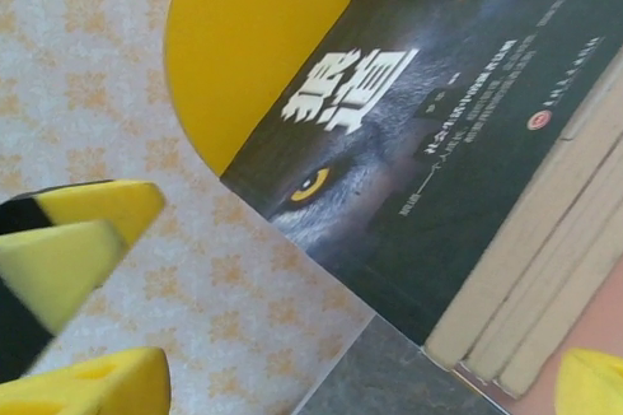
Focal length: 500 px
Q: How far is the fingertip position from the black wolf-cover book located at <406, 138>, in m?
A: 0.092
